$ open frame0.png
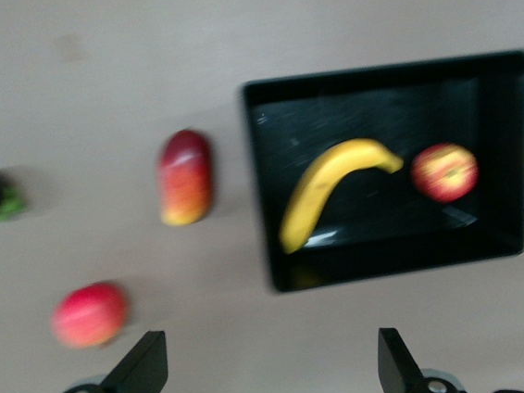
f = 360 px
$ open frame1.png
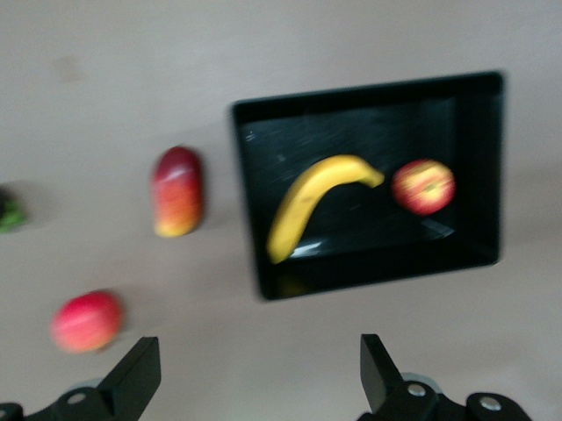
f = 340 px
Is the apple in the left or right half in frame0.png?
right

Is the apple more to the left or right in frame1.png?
right

